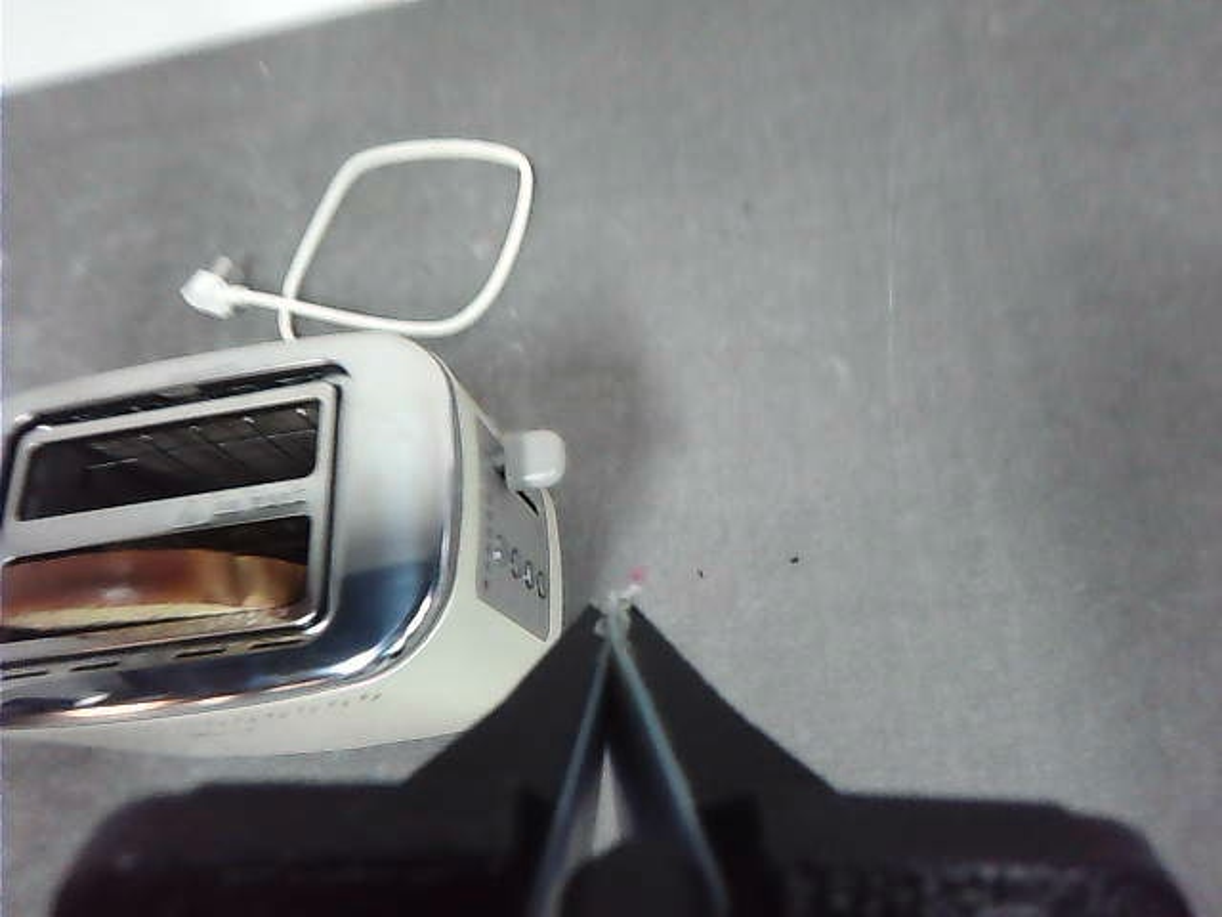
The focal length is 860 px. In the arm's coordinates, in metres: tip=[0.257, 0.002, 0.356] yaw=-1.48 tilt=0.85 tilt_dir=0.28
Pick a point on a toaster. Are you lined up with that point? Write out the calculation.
Toaster: at (281, 545)
Spot straight below the gripper: (761, 802)
Gap right in the picture: about -0.180 m
Gap up in the picture: about 0.087 m
Picture right, in the arm's axes = (cos(yaw), sin(yaw)) = (cos(-1.48), sin(-1.48)) = (0.091, -0.996)
Picture up, in the arm's axes = (-sin(yaw), cos(yaw)) = (0.996, 0.091)
Move = gap right * picture right + gap up * picture up = -0.180 * (0.091, -0.996) + 0.087 * (0.996, 0.091) = (0.070, 0.187) m
Goal = tip + move = (0.257, 0.002) + (0.070, 0.187) = (0.327, 0.189) m
Distance to move = sqrt(0.070^2 + 0.187^2) = 0.200 m
Lined up (within 0.02 m)? 0.200 >= 0.02, so no
